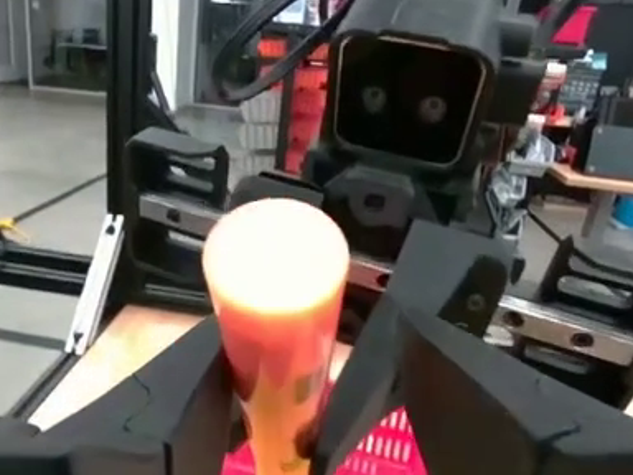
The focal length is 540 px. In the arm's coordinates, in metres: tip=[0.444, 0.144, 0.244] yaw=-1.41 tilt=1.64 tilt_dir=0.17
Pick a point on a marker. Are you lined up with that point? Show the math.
Marker: pixel (277, 248)
Going straight down, the gripper lands at: (302, 436)
Error right in the image ≈ -0.011 m
Error up in the image ≈ -0.034 m, ignoring height (the point only appears above the landing spot because of the viewpoint)
Image right, in the arm's axes = (cos(yaw), sin(yaw)) = (cos(-1.41), sin(-1.41)) = (0.160, -0.987)
Image up, in the arm's axes = (-sin(yaw), cos(yaw)) = (0.987, 0.160)
Move = error right × image right + error up × image up = -0.011 × (0.160, -0.987) + (-0.034) × (0.987, 0.160) = (-0.035, 0.005) m
Goal = tip + move = (0.444, 0.144) + (-0.035, 0.005) = (0.409, 0.149) m
Distance to move = √((-0.035)² + 0.005²) = 0.035 m
Lined up (within 0.02 m)? 0.035 ≥ 0.02, so no
